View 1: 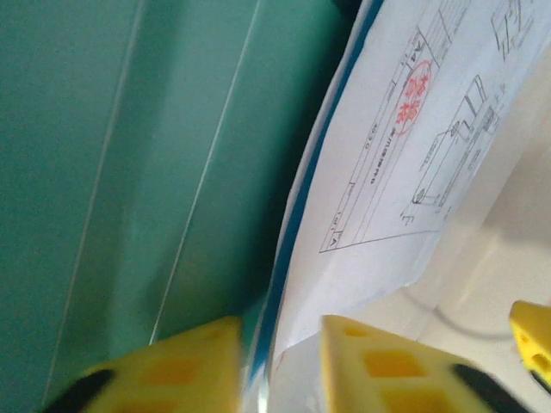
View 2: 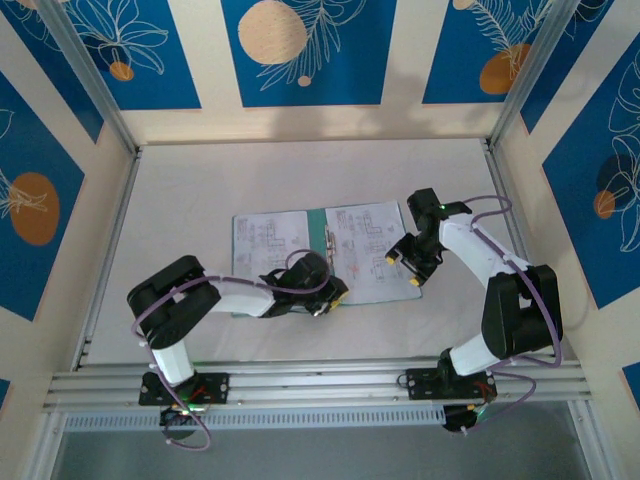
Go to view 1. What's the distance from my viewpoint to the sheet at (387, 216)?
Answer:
16 cm
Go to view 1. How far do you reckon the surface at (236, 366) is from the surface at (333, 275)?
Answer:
7 cm
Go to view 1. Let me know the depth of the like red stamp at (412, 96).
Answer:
12 cm
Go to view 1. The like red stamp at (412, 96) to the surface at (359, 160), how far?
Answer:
3 cm
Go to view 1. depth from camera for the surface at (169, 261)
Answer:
7 cm
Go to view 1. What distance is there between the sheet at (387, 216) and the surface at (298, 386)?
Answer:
10 cm
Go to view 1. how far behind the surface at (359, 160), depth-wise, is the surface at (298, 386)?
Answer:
7 cm
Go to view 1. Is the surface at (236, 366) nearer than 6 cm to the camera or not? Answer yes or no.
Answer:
no
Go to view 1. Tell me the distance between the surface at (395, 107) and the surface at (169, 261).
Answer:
9 cm
